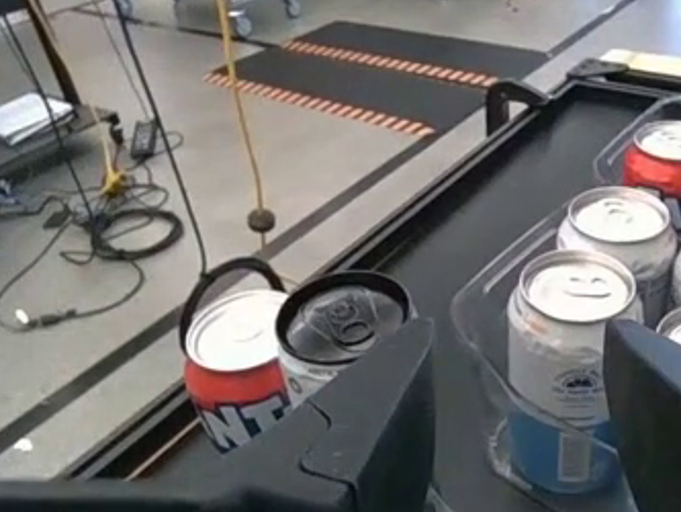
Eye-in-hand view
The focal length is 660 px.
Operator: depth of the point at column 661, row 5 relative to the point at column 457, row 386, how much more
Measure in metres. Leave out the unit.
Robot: 3.09
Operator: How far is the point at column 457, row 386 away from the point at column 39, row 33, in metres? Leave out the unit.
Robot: 2.87
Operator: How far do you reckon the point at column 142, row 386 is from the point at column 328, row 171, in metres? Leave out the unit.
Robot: 1.09
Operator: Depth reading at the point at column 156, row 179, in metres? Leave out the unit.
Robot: 2.67
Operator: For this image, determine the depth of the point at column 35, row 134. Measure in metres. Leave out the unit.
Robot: 2.77
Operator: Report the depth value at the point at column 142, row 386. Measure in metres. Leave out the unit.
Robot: 1.78
